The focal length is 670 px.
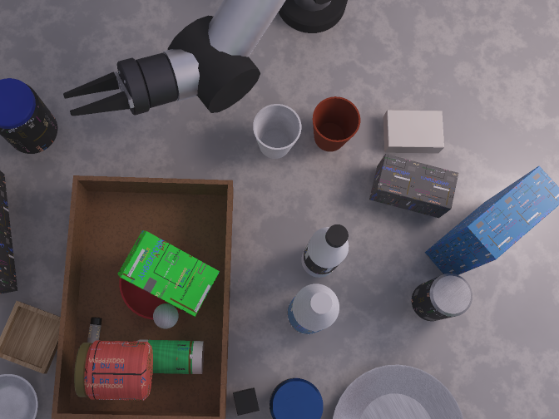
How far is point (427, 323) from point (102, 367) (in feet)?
1.760

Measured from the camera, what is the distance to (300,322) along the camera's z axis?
972 mm

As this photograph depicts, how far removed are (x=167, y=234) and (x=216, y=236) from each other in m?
0.084

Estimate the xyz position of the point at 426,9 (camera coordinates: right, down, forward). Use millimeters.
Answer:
(277, -378, 1264)

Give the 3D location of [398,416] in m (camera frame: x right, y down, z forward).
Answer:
(0.193, 0.338, 1.090)

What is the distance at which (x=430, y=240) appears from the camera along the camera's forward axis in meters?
1.164

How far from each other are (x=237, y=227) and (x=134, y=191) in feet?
0.618

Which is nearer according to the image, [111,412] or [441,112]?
[111,412]

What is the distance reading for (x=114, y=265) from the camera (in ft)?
3.678

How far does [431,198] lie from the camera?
110.5 centimetres

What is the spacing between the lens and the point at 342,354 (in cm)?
111.2

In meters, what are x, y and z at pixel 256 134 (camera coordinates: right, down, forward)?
(-0.038, -0.126, 1.114)

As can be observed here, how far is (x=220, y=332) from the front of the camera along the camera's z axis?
1106 millimetres

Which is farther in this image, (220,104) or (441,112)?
(441,112)

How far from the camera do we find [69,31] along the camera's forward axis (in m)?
1.216

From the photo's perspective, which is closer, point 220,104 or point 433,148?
point 220,104

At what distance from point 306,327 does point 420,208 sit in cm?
31.6

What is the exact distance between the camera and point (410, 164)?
1117mm

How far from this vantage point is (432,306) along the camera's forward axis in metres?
1.027

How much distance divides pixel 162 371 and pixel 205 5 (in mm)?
668

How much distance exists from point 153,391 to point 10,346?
0.247 metres
